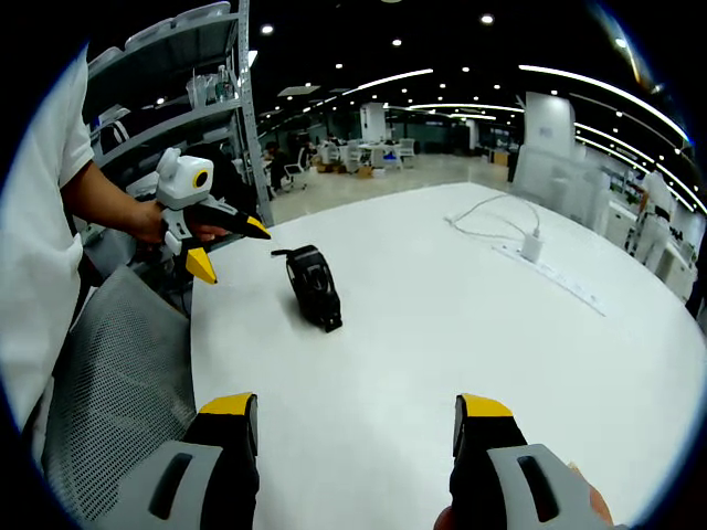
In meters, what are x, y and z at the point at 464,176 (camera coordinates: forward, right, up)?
(3.785, 2.051, 1.980)

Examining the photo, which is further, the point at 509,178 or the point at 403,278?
the point at 509,178

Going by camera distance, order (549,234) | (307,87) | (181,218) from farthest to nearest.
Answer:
1. (307,87)
2. (549,234)
3. (181,218)

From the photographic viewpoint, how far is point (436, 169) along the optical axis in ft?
13.457

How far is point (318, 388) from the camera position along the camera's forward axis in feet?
0.727

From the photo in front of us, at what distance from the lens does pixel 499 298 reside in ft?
1.011

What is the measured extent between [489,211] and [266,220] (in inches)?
36.25

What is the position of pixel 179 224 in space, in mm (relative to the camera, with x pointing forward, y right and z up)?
(226, -221, 70)

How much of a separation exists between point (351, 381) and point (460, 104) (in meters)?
6.289

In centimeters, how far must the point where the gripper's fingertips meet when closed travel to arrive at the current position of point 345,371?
11.8

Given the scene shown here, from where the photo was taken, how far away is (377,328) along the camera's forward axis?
0.933ft

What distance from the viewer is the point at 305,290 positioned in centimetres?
28.3

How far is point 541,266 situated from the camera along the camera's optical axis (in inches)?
14.52

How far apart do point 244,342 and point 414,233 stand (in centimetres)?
40.1

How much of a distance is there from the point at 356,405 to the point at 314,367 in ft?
0.217

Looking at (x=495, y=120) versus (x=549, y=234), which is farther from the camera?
(x=495, y=120)

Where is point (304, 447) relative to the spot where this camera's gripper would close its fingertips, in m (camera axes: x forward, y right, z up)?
(0.042, -0.051, -0.089)

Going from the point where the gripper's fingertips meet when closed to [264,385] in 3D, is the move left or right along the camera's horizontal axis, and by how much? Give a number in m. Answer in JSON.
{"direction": "left", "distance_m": 0.104}

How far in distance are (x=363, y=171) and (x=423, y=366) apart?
403.6cm

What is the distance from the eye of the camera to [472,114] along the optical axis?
4107 millimetres

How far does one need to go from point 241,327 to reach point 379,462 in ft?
0.812

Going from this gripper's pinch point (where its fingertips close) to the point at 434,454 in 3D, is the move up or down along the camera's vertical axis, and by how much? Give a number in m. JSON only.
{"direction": "down", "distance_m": 0.089}

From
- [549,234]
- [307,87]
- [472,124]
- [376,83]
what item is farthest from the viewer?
[472,124]

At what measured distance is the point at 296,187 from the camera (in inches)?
147.70

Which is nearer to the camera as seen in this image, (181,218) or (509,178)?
(181,218)

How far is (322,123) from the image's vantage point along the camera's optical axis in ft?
14.921

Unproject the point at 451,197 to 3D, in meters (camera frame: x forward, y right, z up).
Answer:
(0.747, 0.338, 0.297)
